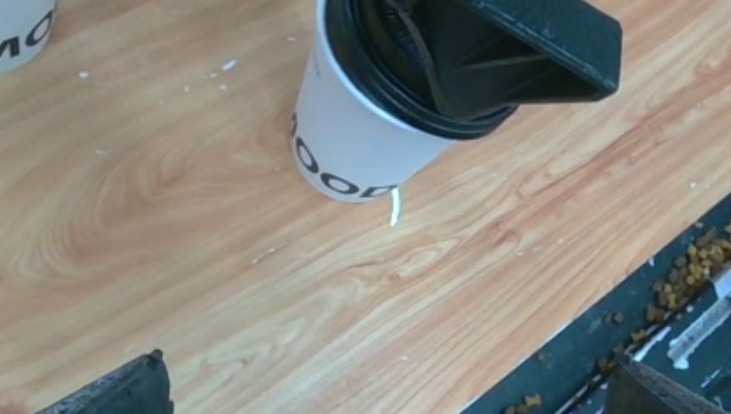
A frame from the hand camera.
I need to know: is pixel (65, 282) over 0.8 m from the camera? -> No.
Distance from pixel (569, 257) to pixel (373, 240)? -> Approximately 0.116 m.
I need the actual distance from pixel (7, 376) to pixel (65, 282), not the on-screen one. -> Approximately 0.046 m.
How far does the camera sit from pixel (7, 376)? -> Approximately 0.314 m.
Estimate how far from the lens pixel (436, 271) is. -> Approximately 0.393 m.
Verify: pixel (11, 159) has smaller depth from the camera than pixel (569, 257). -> Yes.
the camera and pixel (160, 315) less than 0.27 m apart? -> No.
